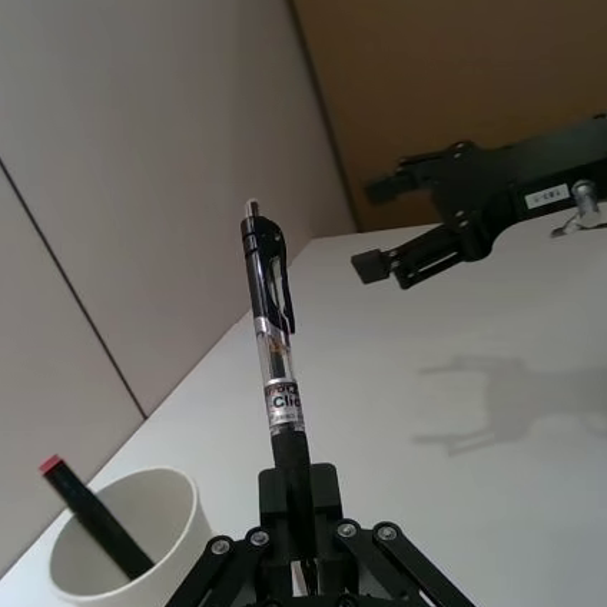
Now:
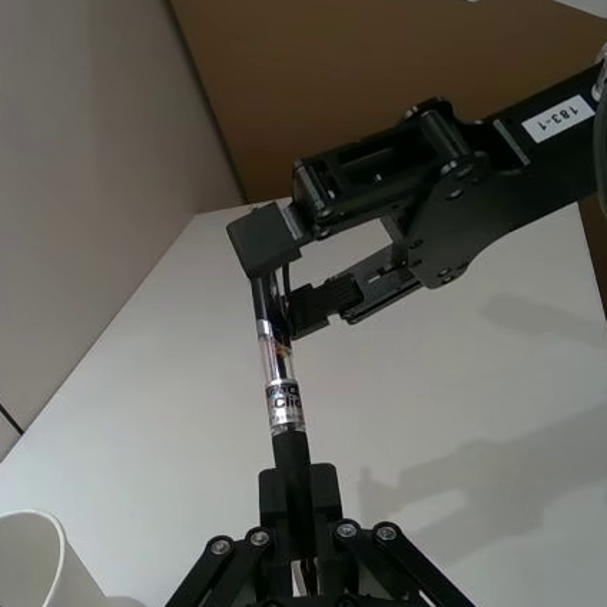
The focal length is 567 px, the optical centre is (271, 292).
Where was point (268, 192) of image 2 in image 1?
[382, 221]
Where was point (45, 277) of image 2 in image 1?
[177, 281]
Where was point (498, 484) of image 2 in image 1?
[599, 512]
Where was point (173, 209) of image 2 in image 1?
[292, 231]
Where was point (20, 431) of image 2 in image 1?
[144, 417]
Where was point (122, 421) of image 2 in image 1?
[235, 416]
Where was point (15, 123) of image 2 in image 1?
[165, 145]
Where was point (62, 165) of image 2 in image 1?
[200, 183]
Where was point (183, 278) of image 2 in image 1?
[298, 294]
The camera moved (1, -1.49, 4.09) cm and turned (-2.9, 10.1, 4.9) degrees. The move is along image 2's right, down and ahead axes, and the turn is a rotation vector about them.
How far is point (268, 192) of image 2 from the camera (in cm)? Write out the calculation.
Match in image 1: (382, 221)
Lens distortion: small
With the camera's turn undone = (382, 221) rotated by (2.9, -10.1, -4.9) degrees = (274, 188)
Disparity in x = 274 - 268 = 6 px, too small to triangulate
Depth ≈ 92.5 cm
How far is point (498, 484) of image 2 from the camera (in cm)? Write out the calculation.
Match in image 1: (599, 512)
Lens distortion: small
With the camera's turn undone = (599, 512) rotated by (2.9, -10.1, -4.9) degrees = (487, 442)
Disparity in y = 442 - 484 = -42 px
Pixels from centre = 442 - 292 = 150 px
Depth = (focal length × move down - pixels from centre × move ahead) / disparity = (567 × (-1.49) - 150 × 4.09) / (-42) = (-844.83 - 613.5) / (-42) = -1458.33 / (-42) = 34.7 cm
